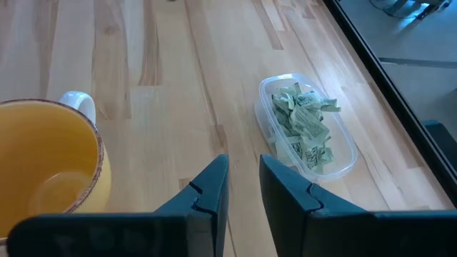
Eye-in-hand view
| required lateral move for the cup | Left |
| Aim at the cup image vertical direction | Down |
